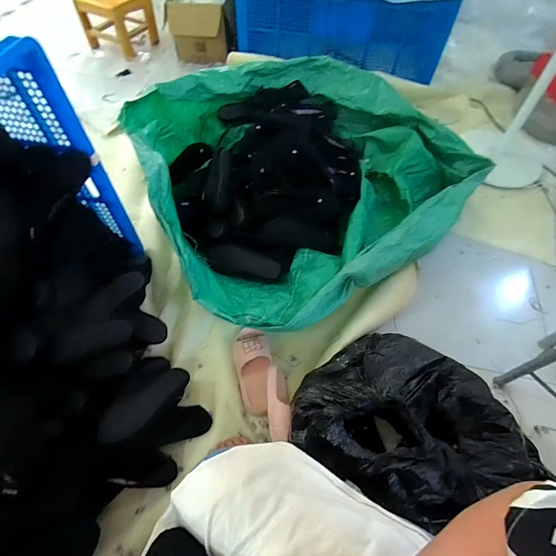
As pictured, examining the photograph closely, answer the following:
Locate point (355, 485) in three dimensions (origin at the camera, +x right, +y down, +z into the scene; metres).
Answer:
(0.149, 0.397, 0.640)

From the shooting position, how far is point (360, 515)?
0.445 m

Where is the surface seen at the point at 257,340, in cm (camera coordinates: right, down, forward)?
(-5.8, 18.0, 95.9)

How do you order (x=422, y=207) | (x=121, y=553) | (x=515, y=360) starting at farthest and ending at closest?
(x=422, y=207)
(x=515, y=360)
(x=121, y=553)

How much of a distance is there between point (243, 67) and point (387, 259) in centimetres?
98.9

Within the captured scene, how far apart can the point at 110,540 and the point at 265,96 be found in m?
1.440

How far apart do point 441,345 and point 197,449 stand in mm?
782

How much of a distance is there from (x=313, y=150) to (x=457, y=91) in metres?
1.133

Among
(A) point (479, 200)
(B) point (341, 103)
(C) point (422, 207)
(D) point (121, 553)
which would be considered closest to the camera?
(D) point (121, 553)

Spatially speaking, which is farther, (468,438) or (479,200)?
(479,200)

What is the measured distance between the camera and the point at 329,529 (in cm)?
40.6

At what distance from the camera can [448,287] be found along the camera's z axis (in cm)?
112.3

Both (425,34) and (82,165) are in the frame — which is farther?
(425,34)

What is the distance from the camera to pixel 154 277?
3.642ft

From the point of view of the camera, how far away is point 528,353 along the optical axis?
3.422 ft

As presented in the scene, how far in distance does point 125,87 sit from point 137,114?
65.2cm

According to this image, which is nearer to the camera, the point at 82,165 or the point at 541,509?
the point at 541,509

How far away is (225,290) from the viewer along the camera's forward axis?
1046 millimetres

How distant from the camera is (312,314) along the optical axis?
2.807 feet

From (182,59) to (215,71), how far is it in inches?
30.59

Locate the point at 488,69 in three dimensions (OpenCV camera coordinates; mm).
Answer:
(1257, -1247, 2002)

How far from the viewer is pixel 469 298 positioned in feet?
3.676

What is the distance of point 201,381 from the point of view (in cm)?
93.1
